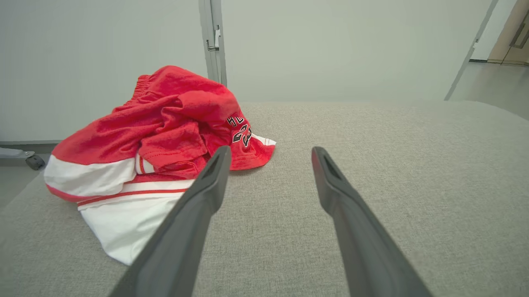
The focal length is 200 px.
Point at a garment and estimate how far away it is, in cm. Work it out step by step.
Position in the image: (157, 131)
Endpoints: (83, 219), (233, 94)
Apparent span = √((233 − 83)² + (219 − 94)²) = 195 px
Actual span ≈ 20.1 cm
Distance from the camera = focal length × actual span ÷ apparent span = 200 × 20.1 ÷ 195 = 20.6 cm
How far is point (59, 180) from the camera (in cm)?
18.2
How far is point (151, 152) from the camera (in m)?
0.194
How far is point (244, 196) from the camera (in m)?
0.228
